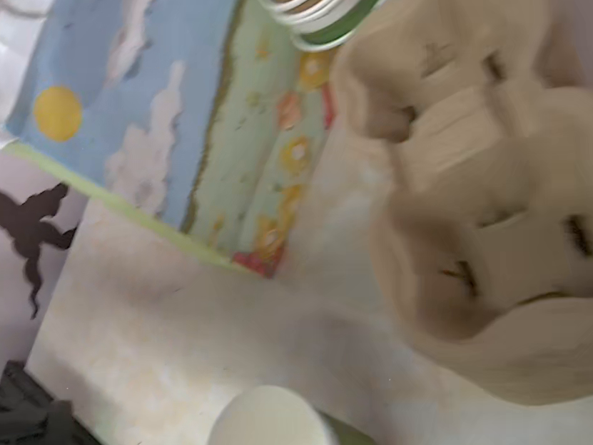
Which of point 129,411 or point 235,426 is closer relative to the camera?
point 235,426

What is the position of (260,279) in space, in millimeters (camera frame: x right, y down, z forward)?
(-37, 51, 458)

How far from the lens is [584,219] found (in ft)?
0.796

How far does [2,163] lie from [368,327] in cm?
60.9

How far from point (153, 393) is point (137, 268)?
0.529ft

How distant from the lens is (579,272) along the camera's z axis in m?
0.241

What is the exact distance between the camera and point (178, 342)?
0.488m

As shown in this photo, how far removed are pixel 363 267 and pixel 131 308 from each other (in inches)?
11.93

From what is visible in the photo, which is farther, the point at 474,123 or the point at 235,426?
the point at 235,426

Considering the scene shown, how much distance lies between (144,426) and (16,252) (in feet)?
1.327

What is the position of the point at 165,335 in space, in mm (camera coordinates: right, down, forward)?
(-145, 116, 504)

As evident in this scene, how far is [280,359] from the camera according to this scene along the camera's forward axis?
1.348 feet

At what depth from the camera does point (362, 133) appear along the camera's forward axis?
29.4 cm

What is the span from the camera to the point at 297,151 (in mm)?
451

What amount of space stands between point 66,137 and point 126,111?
0.156ft

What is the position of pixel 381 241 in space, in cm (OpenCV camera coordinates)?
(3.9, 1.0, 25.5)

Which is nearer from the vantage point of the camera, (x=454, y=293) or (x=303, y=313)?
(x=454, y=293)

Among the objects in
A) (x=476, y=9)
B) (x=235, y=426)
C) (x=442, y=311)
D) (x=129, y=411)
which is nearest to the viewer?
(x=442, y=311)

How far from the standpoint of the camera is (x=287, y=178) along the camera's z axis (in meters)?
0.447

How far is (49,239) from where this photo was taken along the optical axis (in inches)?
29.26

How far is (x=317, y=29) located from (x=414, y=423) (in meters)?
0.268

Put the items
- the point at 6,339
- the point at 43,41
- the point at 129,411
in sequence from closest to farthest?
1. the point at 43,41
2. the point at 129,411
3. the point at 6,339

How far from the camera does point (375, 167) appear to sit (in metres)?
0.279
